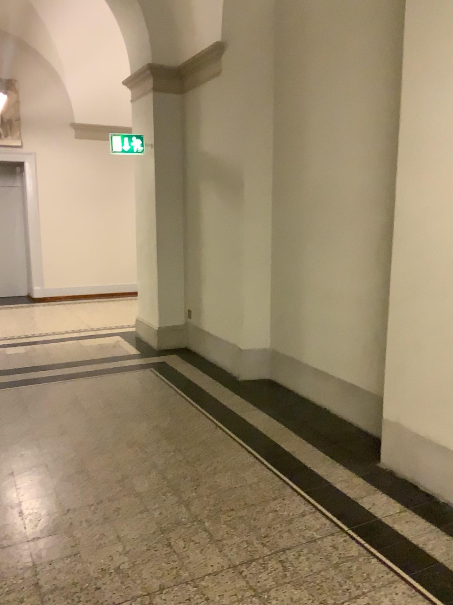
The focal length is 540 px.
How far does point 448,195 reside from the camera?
273 cm

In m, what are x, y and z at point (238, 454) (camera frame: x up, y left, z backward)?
(-0.99, -0.08, -3.50)

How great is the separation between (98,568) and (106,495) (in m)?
0.61

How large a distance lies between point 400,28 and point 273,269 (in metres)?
2.18

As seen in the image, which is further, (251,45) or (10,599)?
(251,45)

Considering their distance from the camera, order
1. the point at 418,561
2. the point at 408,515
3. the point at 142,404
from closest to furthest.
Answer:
the point at 418,561 → the point at 408,515 → the point at 142,404

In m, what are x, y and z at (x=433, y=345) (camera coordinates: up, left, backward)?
(-0.23, -1.13, -2.93)

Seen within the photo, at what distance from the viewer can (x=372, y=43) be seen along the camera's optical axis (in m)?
3.55

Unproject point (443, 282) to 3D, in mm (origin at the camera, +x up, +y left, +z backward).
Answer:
(107, -1141, -2825)

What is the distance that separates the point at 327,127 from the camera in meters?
4.02

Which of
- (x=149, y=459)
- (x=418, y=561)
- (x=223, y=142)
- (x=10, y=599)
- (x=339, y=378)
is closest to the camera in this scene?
(x=10, y=599)

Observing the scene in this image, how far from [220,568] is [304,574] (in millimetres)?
368

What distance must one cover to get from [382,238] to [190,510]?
2.11m

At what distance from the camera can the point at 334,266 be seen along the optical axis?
13.4ft

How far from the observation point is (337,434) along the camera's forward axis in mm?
3811

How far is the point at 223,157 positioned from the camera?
481 cm

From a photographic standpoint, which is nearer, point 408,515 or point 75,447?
point 408,515

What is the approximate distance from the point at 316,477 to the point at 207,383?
1.87 metres

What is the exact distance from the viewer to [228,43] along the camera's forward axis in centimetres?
458

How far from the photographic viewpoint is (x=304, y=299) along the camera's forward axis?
176 inches

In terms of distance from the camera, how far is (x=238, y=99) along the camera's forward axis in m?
4.63

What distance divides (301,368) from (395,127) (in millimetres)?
2144

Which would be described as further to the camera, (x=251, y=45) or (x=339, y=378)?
(x=251, y=45)
